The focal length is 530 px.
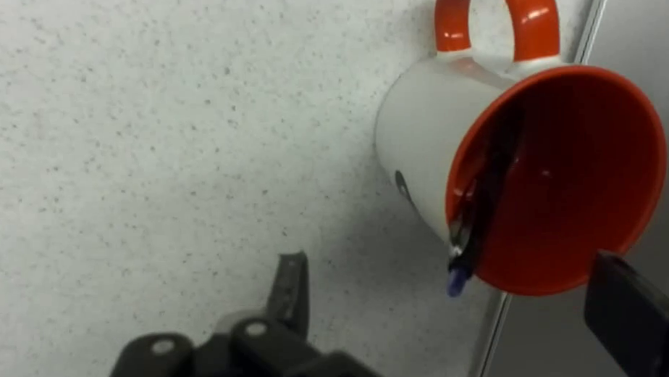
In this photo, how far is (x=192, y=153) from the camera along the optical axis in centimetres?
25.4

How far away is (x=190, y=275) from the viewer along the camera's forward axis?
0.891 feet

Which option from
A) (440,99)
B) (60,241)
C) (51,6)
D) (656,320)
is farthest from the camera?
(60,241)

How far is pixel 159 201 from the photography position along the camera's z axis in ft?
0.85

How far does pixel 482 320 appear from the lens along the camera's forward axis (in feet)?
1.02

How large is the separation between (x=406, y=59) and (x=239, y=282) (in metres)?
0.14

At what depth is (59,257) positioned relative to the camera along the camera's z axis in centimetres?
25.7

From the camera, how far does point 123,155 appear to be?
0.25 meters

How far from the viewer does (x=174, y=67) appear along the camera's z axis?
0.793 feet

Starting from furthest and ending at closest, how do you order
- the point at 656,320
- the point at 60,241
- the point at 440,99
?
the point at 60,241
the point at 440,99
the point at 656,320

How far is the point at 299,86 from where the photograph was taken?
0.25 metres

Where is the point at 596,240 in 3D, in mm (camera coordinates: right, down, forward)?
(102, 20, 205)

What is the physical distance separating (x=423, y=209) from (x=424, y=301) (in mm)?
112

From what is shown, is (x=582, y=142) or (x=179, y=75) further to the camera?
(x=179, y=75)

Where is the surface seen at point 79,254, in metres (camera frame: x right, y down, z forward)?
(-0.124, 0.032, 0.259)

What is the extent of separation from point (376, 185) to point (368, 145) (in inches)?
0.86

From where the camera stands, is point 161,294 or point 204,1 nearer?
point 204,1

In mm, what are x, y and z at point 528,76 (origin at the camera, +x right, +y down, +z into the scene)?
(62, -36, 170)

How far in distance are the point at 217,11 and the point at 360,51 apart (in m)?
0.07

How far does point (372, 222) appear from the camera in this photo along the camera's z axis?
0.28 m

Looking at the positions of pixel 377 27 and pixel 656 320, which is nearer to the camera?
pixel 656 320

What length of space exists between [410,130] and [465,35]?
58mm
